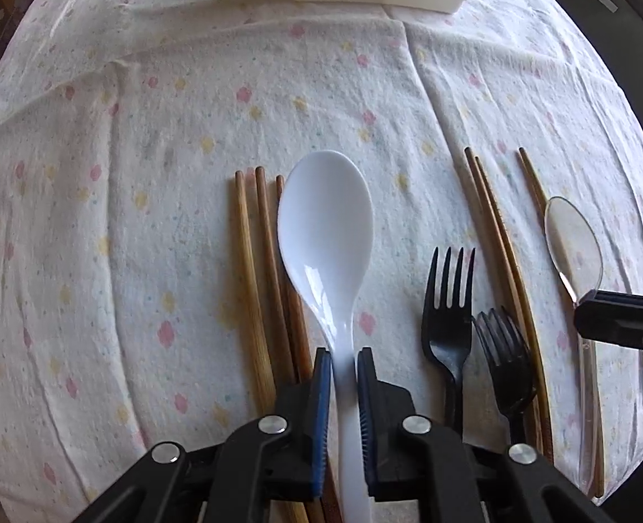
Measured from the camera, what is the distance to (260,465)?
0.07m

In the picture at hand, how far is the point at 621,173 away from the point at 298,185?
0.27m

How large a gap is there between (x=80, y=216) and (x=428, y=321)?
175 millimetres

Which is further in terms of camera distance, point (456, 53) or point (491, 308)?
point (456, 53)

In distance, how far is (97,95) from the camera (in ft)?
0.51

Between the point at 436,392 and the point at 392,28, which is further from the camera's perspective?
the point at 392,28

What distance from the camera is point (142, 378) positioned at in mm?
128

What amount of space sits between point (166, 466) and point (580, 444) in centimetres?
21.9

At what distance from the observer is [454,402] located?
0.14 m

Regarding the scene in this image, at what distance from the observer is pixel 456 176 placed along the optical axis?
0.17 m

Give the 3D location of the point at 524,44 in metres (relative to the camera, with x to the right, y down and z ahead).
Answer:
(0.167, -0.187, 0.208)

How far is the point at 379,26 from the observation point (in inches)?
6.97

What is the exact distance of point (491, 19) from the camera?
210 millimetres

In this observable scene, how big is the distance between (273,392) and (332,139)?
120 mm

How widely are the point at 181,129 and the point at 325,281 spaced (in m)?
0.11

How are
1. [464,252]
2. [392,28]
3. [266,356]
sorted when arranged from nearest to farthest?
1. [266,356]
2. [464,252]
3. [392,28]

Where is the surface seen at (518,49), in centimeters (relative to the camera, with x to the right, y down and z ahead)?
(15.2, -17.1, 20.0)

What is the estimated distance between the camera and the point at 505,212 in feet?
0.55

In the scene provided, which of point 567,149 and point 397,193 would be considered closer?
point 397,193

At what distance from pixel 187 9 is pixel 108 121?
0.10 metres

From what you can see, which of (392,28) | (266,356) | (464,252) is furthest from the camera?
(392,28)

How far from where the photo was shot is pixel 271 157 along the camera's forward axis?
0.16 meters

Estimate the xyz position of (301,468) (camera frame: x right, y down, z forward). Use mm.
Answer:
(-5, 48, 69)
